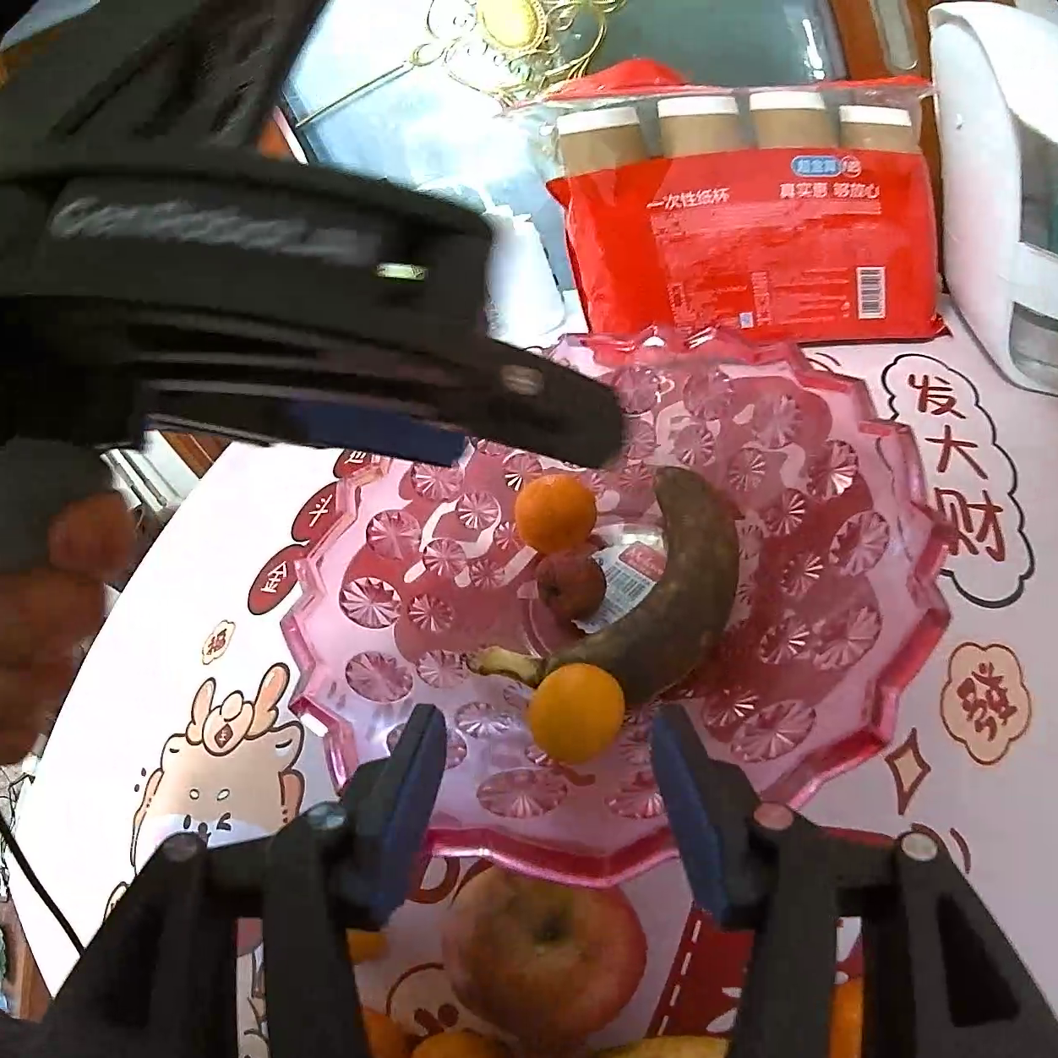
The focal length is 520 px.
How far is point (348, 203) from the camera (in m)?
0.04
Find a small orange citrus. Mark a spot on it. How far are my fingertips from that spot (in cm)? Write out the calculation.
Where the fingertips would meet: at (552, 725), depth ≈ 12.9 cm
Small orange citrus: at (576, 711), depth ≈ 16.5 cm
Forward = object depth - fingertip depth = 16.5 - 12.9 = 3.6 cm
Right of the fingertips ≈ 0.8 cm
Down from the fingertips ≈ 0.5 cm
Distance = sqrt(forward^2 + right^2 + down^2) = sqrt(3.6^2 + 0.8^2 + 0.5^2) = 3.7 cm
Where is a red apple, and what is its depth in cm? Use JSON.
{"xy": [548, 962], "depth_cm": 11.6}
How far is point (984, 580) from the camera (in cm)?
18.6
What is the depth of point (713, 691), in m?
0.19
